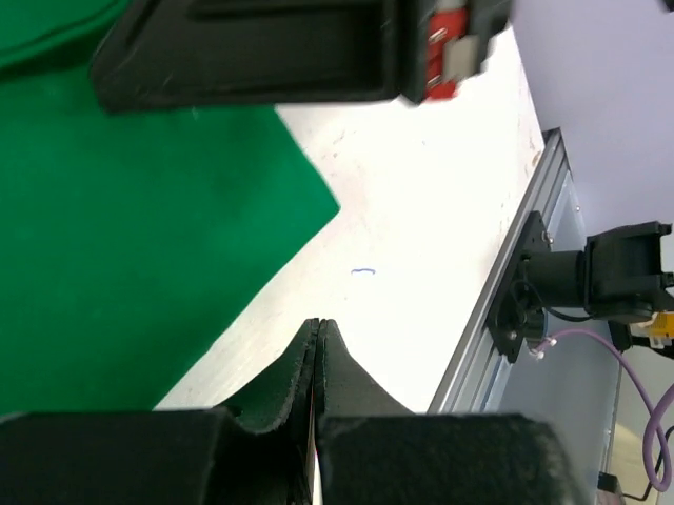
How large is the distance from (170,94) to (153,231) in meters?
0.073

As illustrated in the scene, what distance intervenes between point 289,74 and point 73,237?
0.100 metres

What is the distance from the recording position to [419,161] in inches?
13.35

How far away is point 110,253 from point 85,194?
2.3cm

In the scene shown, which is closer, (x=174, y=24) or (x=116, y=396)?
(x=174, y=24)

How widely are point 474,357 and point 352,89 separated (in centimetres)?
33.5

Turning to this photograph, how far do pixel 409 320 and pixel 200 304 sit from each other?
17.7cm

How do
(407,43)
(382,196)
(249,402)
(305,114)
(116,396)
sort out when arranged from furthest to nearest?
1. (382,196)
2. (305,114)
3. (116,396)
4. (407,43)
5. (249,402)

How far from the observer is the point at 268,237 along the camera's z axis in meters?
0.212

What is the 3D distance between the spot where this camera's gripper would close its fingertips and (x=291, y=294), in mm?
84

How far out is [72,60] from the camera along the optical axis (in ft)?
0.485

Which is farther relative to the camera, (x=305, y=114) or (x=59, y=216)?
(x=305, y=114)

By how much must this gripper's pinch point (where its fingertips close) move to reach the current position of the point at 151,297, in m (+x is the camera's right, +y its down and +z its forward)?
(-0.070, -0.008, 0.018)

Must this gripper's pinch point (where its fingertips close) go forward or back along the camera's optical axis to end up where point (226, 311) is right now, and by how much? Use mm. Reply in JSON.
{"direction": "forward", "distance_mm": 44}

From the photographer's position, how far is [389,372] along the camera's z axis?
0.293 metres

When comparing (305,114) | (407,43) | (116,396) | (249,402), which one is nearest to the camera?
(249,402)

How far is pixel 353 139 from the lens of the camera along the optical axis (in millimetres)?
277

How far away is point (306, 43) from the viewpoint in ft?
0.353

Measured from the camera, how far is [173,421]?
33 millimetres

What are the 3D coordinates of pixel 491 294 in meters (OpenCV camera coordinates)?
(0.153, 0.039, 0.424)

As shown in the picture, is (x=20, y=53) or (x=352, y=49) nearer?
(x=352, y=49)

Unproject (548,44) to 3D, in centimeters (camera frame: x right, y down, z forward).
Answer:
(28.8, -29.8, 57.3)

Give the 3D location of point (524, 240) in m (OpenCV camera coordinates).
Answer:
(0.212, -0.018, 0.477)

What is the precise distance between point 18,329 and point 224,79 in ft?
0.352

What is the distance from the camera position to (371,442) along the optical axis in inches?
1.26

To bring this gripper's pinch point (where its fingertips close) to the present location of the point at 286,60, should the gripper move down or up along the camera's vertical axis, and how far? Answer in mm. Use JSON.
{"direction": "up", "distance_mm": 77}

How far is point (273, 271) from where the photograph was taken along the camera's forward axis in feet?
0.701
